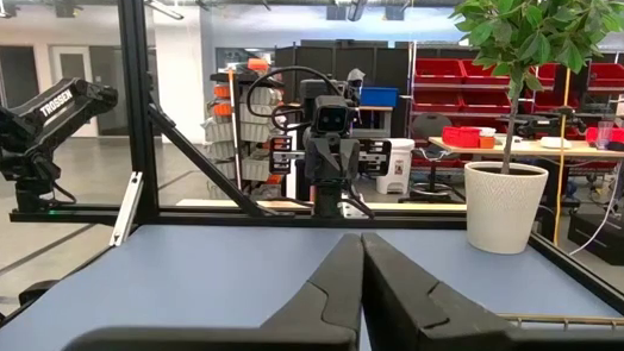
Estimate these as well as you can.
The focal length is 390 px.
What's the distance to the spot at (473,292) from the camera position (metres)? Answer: Approximately 0.50 meters.
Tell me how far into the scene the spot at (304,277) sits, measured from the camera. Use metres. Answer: Approximately 0.53 meters.
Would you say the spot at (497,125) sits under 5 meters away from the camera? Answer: Yep.
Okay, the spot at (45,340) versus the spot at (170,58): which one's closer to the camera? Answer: The spot at (45,340).
